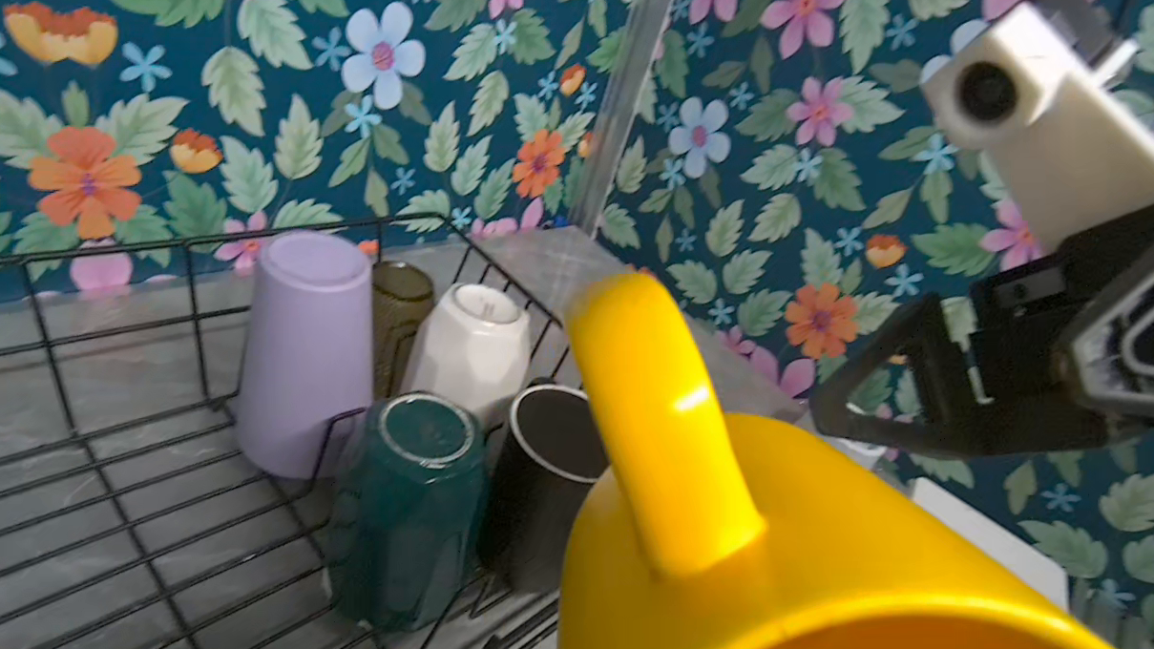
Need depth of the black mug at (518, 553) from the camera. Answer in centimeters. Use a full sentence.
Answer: The black mug at (518, 553) sits 39.1cm from the camera.
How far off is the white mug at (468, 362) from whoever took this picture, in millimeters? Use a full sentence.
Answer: In this image, the depth of the white mug at (468, 362) is roughly 407mm.
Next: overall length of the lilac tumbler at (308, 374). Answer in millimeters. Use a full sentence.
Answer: The estimate for the length of the lilac tumbler at (308, 374) is 145mm.
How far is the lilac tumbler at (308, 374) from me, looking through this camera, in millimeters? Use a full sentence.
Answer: In camera coordinates, the lilac tumbler at (308, 374) has a depth of 375mm.
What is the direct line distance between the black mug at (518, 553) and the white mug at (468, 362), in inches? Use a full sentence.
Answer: The direct distance between the black mug at (518, 553) and the white mug at (468, 362) works out to 4.6in.
